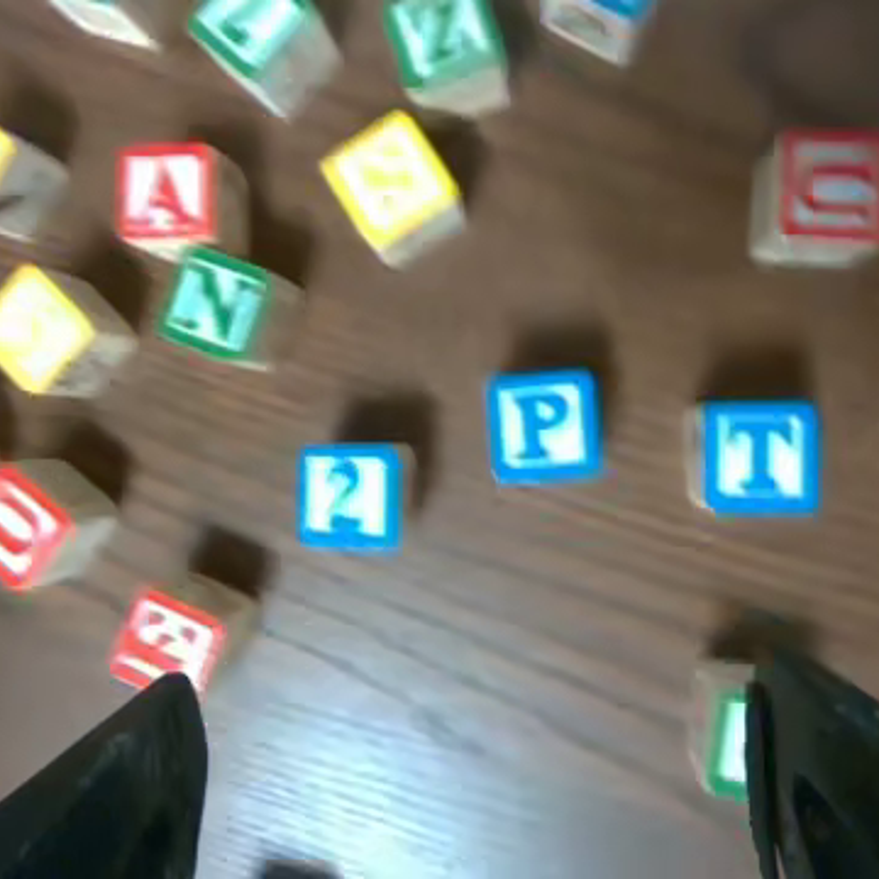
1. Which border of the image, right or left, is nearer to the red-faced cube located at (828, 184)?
right
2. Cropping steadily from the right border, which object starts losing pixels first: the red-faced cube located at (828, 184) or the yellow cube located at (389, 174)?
the red-faced cube
